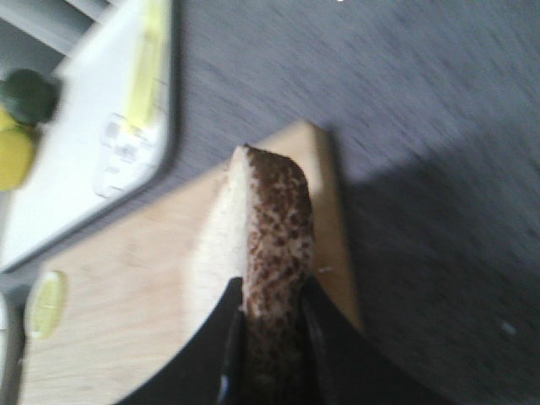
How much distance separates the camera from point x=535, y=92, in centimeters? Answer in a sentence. The distance from the camera to point x=535, y=92 is 17.2 centimeters.
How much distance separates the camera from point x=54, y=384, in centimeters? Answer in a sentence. The distance from the camera to point x=54, y=384 is 31.6 centimeters.
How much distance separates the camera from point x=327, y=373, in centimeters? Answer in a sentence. The distance from the camera to point x=327, y=373 is 6.8 centimeters.
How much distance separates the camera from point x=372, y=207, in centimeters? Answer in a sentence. The distance from the camera to point x=372, y=207 is 20.4 centimeters.
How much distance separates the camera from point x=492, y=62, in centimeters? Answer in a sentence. The distance from the camera to point x=492, y=62 is 18.8 centimeters.
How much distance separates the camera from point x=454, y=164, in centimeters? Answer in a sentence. The distance from the camera to point x=454, y=164 is 18.5 centimeters.
